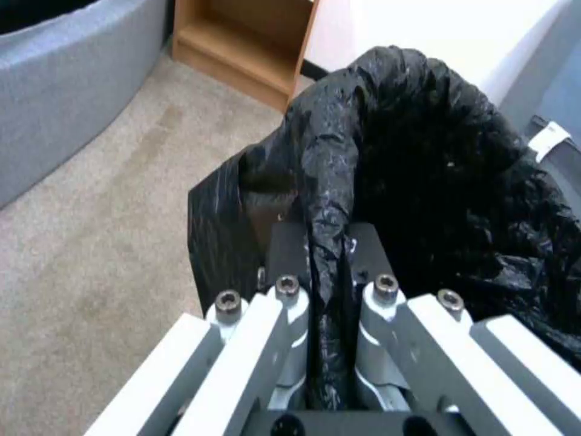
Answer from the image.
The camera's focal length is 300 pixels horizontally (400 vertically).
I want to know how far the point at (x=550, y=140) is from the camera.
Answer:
About 899 millimetres.
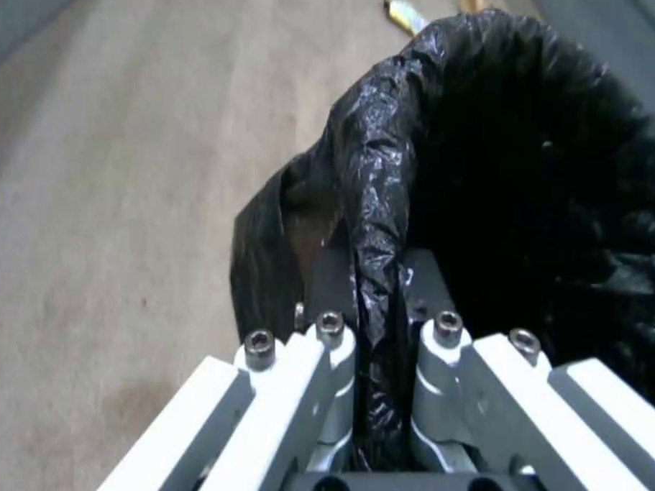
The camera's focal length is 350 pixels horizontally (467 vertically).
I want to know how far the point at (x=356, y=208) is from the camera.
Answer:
About 113 millimetres.
